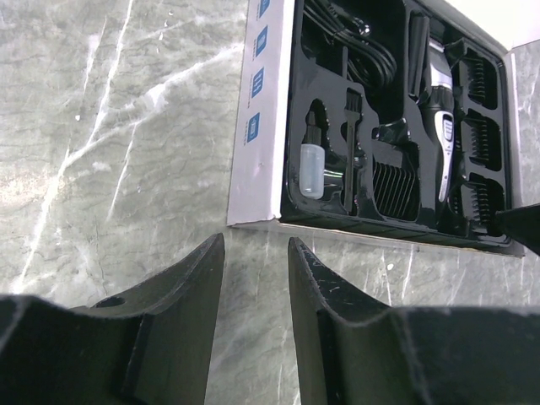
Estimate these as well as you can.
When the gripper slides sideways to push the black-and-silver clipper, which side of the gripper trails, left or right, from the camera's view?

Left

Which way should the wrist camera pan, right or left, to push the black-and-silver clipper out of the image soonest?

Left

